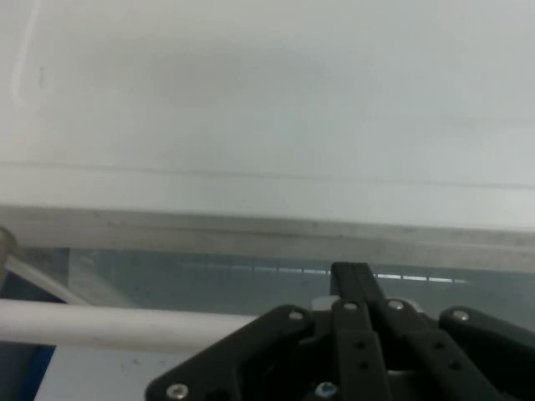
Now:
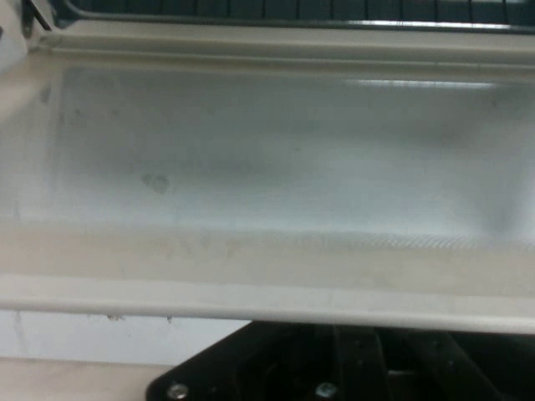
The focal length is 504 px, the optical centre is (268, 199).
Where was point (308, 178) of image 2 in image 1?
out of view
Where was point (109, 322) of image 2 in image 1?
out of view
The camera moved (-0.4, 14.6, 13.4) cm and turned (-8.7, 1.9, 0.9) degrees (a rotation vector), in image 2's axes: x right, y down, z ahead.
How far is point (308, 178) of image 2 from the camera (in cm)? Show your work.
Same point in image 1: out of view, so can't triangulate
Depth by eye ≈ 35.5 cm
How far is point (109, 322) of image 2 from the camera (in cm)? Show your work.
Same point in image 1: out of view, so can't triangulate
Depth by eye ≈ 33.1 cm
